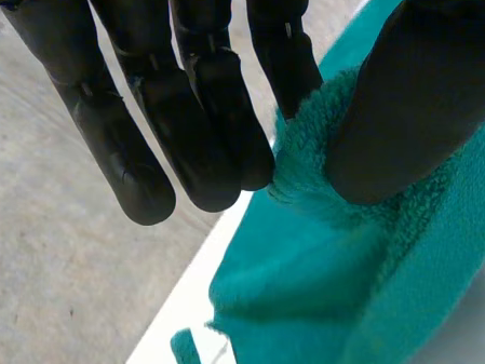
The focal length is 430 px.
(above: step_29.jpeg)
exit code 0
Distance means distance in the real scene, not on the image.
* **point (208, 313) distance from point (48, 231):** 11.3 inches
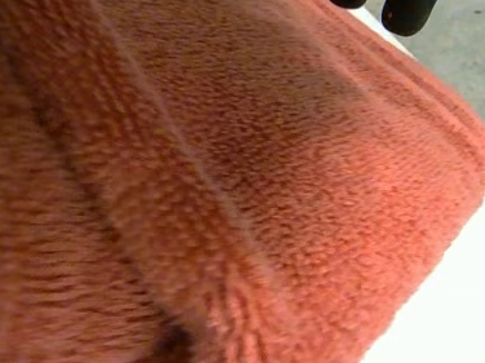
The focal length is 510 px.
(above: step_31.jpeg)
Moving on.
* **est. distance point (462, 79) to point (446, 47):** 2.2 inches
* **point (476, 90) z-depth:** 28.6 inches
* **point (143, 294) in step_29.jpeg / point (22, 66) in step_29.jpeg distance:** 14.3 inches
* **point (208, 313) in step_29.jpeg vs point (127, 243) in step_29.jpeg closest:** Point (208, 313) in step_29.jpeg
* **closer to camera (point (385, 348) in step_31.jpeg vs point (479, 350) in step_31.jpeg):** Point (385, 348) in step_31.jpeg
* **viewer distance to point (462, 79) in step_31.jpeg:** 29.0 inches
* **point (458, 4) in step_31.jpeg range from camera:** 29.3 inches
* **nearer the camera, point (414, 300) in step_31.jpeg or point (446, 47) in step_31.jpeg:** Point (414, 300) in step_31.jpeg
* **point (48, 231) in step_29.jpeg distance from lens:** 22.8 inches
